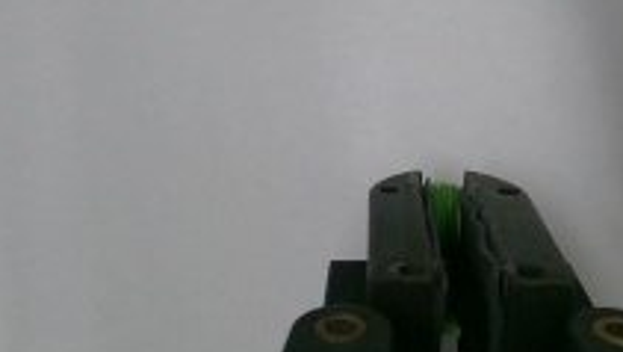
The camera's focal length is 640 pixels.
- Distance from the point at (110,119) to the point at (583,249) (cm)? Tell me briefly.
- Estimated: 9.4 cm.
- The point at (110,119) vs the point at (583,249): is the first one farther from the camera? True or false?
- True.
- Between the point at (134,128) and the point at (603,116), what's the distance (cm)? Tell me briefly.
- ~9.0 cm
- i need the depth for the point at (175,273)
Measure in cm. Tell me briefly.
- It's about 12.2 cm away.
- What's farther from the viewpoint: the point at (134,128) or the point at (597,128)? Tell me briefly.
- It's the point at (134,128).
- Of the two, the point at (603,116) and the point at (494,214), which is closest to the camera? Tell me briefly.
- It's the point at (494,214).
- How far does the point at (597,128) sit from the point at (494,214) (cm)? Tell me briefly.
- They're about 4.0 cm apart.
